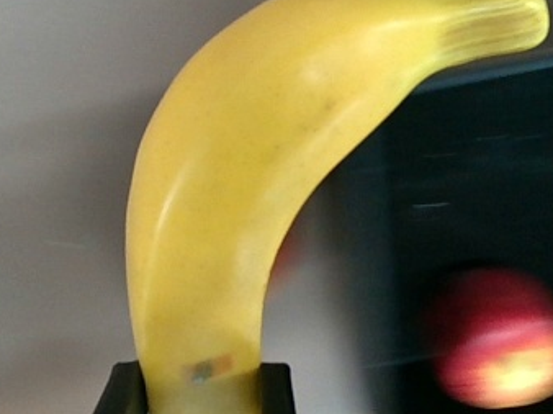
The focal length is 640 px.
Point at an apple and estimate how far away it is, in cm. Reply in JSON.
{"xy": [508, 347], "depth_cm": 34.2}
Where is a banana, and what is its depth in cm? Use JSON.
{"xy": [290, 87], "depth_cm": 13.0}
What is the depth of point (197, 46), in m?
0.305
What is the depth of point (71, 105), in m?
0.308
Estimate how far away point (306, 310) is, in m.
0.387
